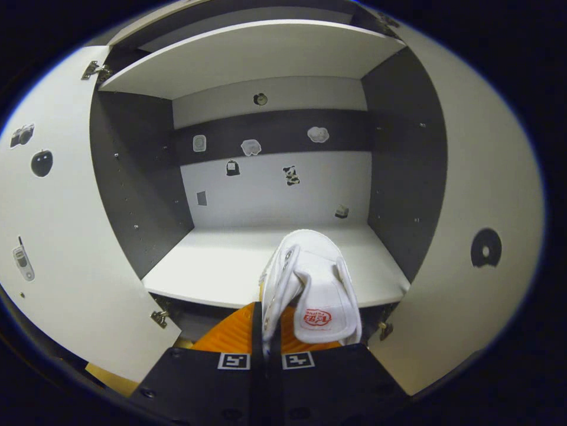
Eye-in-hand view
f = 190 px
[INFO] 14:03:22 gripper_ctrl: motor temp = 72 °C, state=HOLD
Q1. Which is farther from the spot the photo was taken from, the shoe cabinet seen at (397,177) or the point at (342,252)?
A1. The point at (342,252)

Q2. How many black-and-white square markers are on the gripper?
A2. two

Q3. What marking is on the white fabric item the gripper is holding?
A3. It has a red printed or stitched emblem on it.

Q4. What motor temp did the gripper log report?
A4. 72 °C

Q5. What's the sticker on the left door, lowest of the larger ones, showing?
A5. a mobile phone

Q6. The point at (140,283) closer than 0.12 m to the lens? Return a boolean.
A6. False

